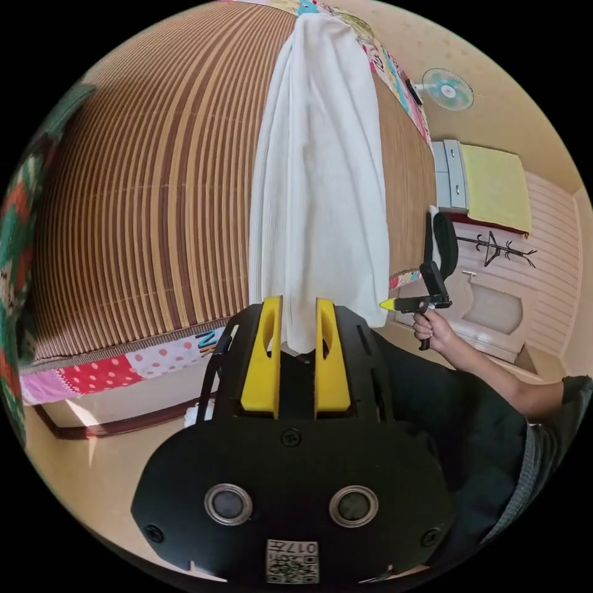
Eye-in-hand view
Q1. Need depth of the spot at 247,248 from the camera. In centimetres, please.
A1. About 22.5 centimetres.

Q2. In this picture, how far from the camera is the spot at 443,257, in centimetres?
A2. The depth is 67.1 centimetres.

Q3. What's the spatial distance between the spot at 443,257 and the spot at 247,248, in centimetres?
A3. Around 91.6 centimetres.

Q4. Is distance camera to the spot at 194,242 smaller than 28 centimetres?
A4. Yes

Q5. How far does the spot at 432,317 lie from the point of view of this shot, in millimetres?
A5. 321 millimetres or so.

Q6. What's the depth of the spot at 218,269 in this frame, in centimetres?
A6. Close to 20.6 centimetres.

